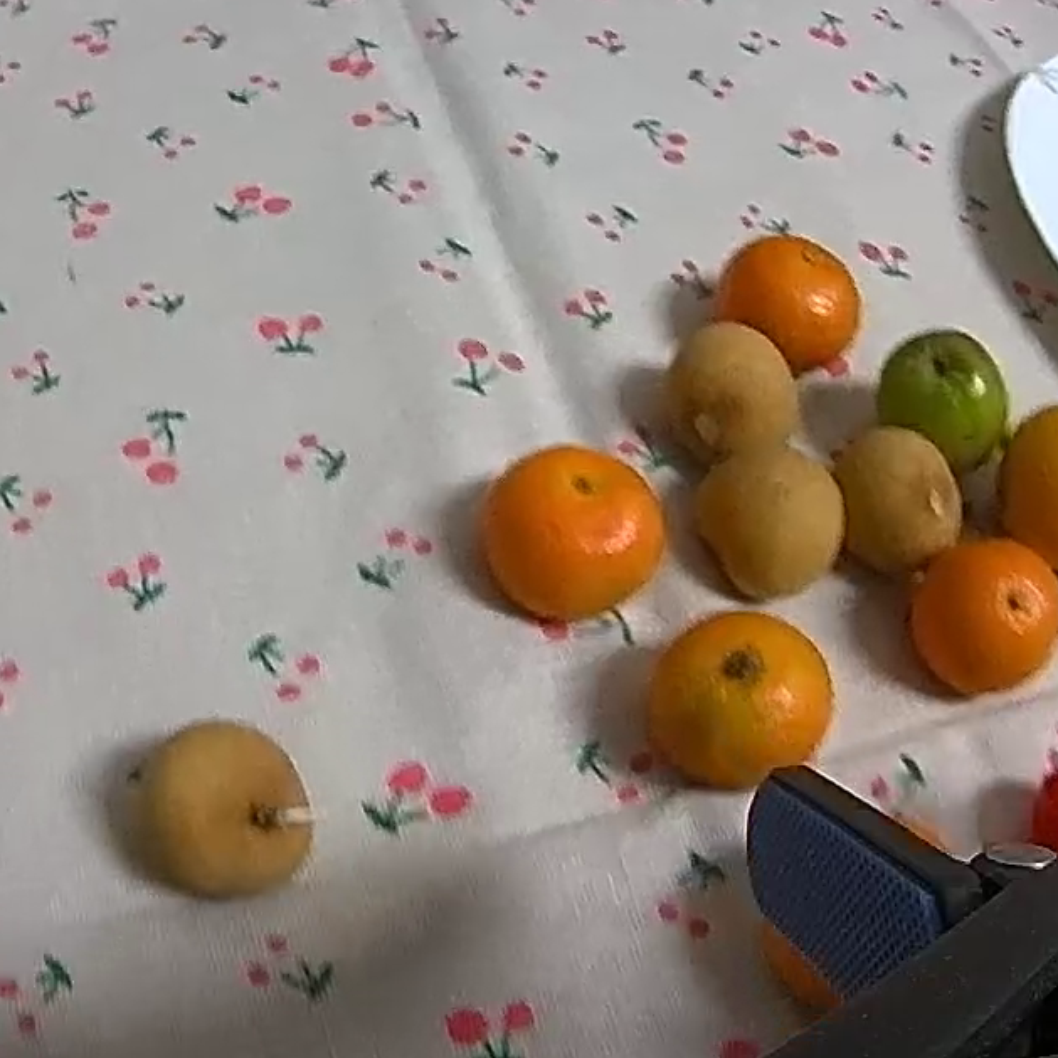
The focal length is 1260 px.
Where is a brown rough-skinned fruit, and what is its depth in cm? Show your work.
Position in the image: (730, 392)
Edges: (666, 404), (791, 373)
Apparent size = √((791 - 666)² + (404 - 373)²) = 129 px
Actual size ≈ 2.6 cm
Depth = focal length · actual size / apparent size = 1260 · 2.6 / 129 = 25.4 cm
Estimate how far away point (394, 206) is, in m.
0.300
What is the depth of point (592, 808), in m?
0.209
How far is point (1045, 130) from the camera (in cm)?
31.9
